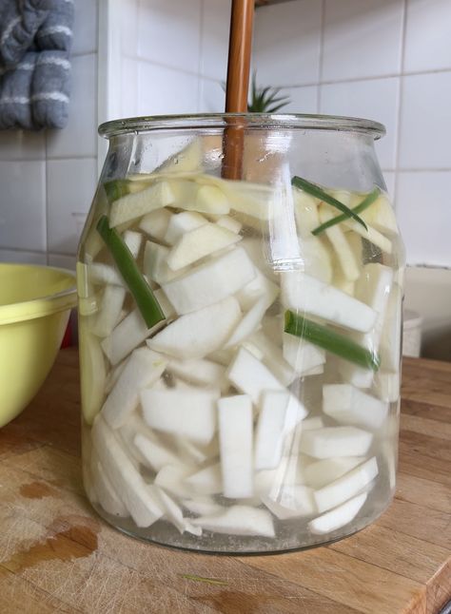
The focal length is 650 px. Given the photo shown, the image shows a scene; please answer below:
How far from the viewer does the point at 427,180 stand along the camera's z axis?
3.48ft

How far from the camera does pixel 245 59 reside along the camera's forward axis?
43 centimetres

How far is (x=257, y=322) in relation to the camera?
15.2 inches

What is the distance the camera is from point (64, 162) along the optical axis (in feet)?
3.61

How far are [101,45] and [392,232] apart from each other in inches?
28.6

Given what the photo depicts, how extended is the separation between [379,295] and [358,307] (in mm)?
25

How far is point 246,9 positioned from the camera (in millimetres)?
422

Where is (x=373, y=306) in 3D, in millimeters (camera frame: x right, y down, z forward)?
(97, 0, 423)

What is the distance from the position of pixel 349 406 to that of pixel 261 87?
94 centimetres

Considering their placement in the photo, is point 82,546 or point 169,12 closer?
point 82,546

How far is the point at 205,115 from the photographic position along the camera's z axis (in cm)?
39

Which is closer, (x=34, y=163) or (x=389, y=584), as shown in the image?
(x=389, y=584)

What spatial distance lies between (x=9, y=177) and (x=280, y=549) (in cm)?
97

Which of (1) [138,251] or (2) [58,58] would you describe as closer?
(1) [138,251]

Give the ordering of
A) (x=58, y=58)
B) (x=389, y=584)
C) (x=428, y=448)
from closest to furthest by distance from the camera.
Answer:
(x=389, y=584) < (x=428, y=448) < (x=58, y=58)

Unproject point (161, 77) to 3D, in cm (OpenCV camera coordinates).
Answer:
(-11, -39, 109)

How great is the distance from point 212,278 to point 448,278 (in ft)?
2.48

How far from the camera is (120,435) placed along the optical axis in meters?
0.42

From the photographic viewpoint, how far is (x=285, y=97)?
1169 mm

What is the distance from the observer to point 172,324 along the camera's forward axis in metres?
0.39

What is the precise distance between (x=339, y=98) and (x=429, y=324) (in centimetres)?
42

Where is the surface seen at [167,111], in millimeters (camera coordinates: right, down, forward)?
(-99, -336, 1113)

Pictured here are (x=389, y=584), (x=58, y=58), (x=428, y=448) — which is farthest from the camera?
(x=58, y=58)
